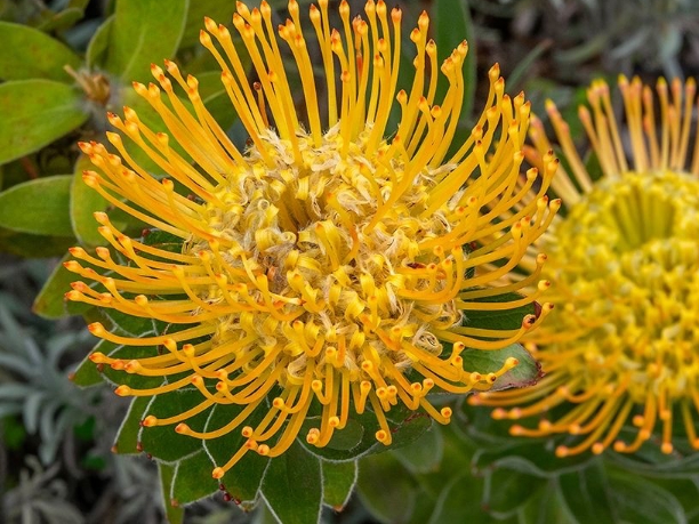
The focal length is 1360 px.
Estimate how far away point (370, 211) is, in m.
0.263
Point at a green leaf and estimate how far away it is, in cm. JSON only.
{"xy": [454, 35], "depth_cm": 34.1}
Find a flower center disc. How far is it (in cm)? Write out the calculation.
Position in the image: (324, 251)
Edge pixels: (229, 176), (439, 343)
Size in the image = √((439 − 229)² + (343 − 176)²) = 268 px
Actual size ≈ 5.1 cm
Depth = focal length × actual size ÷ size in the image = 1360 × 5.1 ÷ 268 = 25.9 cm
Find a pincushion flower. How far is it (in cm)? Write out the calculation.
Position in the image: (313, 232)
Edge pixels: (97, 362), (525, 102)
Size in the image = √((525 − 97)² + (362 − 102)²) = 501 px
Actual size ≈ 9.6 cm
Depth = focal length × actual size ÷ size in the image = 1360 × 9.6 ÷ 501 = 26.1 cm
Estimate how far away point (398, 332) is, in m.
0.249
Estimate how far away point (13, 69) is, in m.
0.310
